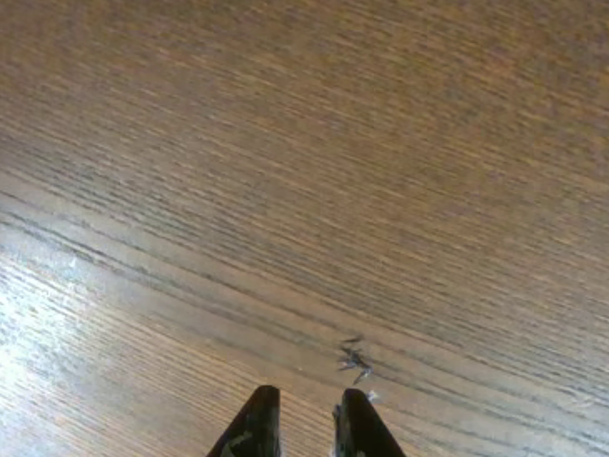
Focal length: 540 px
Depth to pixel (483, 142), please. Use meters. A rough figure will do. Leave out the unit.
0.16

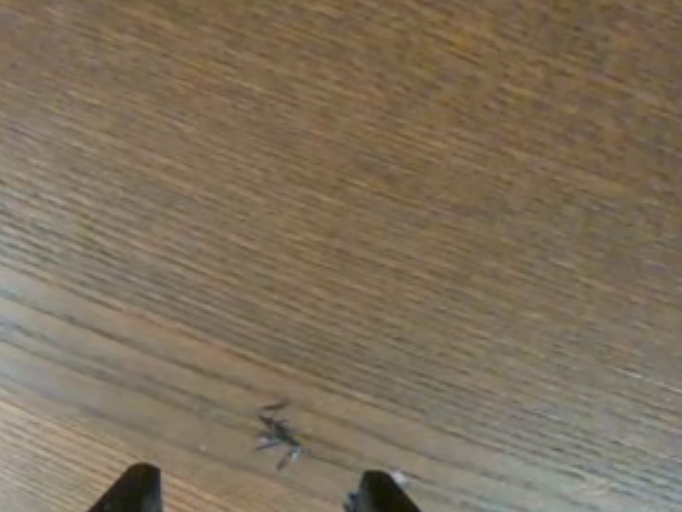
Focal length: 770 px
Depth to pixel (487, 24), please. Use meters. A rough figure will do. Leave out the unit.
0.16

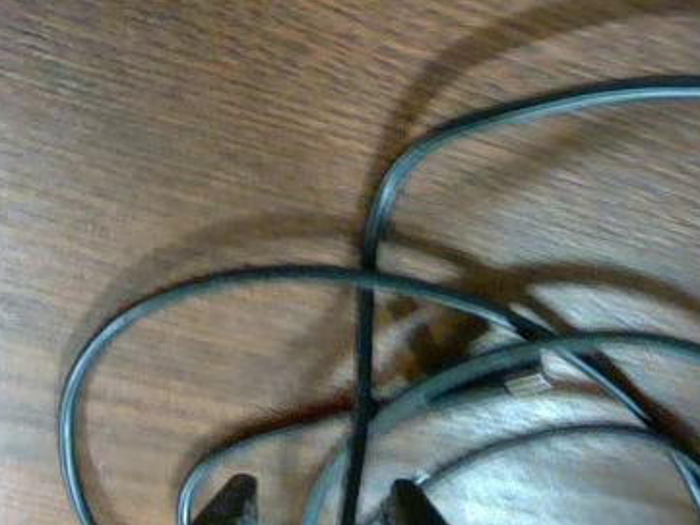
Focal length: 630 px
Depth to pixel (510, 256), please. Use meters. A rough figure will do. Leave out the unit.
0.12

